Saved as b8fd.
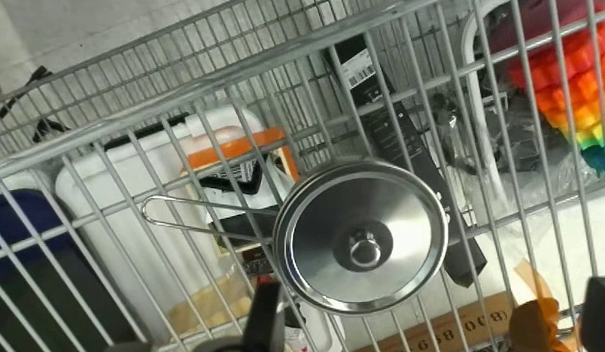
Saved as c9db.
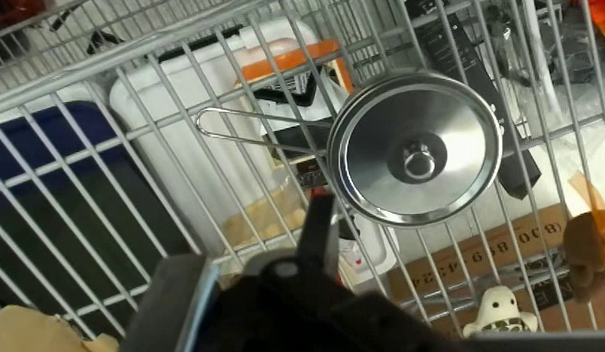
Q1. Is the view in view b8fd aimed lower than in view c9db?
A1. no

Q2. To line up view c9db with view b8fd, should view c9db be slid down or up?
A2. down

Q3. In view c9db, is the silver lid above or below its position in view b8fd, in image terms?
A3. above

